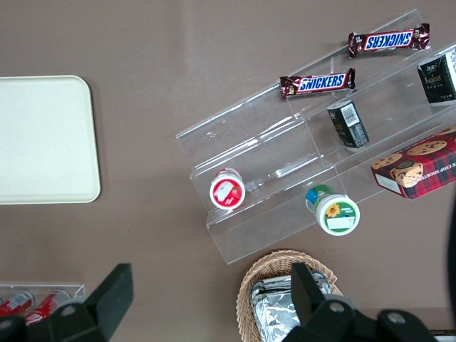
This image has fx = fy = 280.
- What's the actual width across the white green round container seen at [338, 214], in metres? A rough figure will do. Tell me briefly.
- My estimate is 0.05m.
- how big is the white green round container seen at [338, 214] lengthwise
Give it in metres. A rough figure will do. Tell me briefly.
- Around 0.08m long.
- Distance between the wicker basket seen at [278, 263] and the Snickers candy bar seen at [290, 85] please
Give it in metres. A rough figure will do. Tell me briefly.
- The distance is about 0.35m.
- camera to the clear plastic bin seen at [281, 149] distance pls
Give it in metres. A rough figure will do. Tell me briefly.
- About 0.56m.
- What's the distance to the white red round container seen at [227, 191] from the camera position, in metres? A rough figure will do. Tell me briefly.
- Approximately 0.41m.
